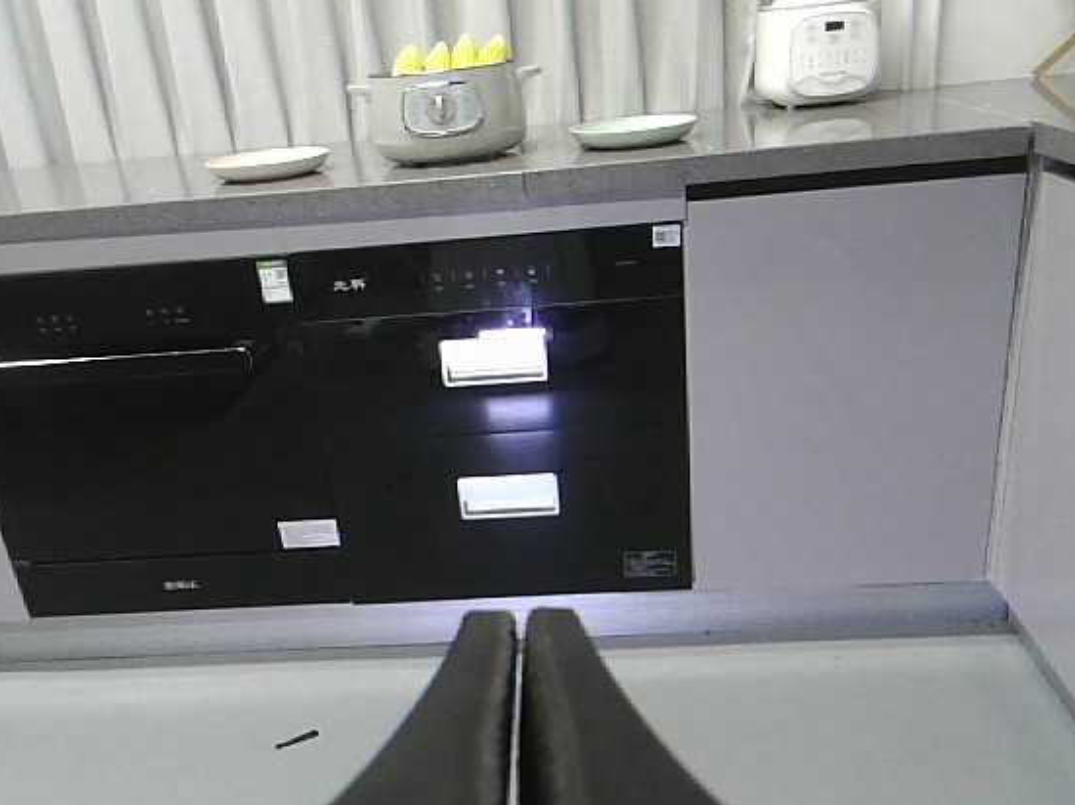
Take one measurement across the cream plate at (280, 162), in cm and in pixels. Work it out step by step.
Physical span ≈ 17.4 cm
Endpoints: (210, 171), (325, 157)
Span in the image = sqrt((325 - 210)^2 + (171 - 157)^2) = 116 px
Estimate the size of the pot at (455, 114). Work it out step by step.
Physical span ≈ 23.8 cm
Endpoints: (370, 123), (525, 107)
Span in the image = sqrt((525 - 370)^2 + (123 - 107)^2) = 156 px
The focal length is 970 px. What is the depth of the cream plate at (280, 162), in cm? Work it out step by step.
Depth = focal length * physical span / span in the image = 970 * 17.4 / 116 = 145.5 cm
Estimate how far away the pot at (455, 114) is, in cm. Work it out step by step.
Depth = focal length * physical span / span in the image = 970 * 23.8 / 156 = 148.0 cm
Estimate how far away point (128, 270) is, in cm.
146.0
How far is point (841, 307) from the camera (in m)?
1.408
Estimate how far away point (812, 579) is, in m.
1.602
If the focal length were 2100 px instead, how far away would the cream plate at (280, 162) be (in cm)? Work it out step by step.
Depth = focal length * physical span / span in the image = 2100 * 17.4 / 116 = 315.0 cm
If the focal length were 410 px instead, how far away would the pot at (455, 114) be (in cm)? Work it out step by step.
Depth = focal length * physical span / span in the image = 410 * 23.8 / 156 = 62.6 cm
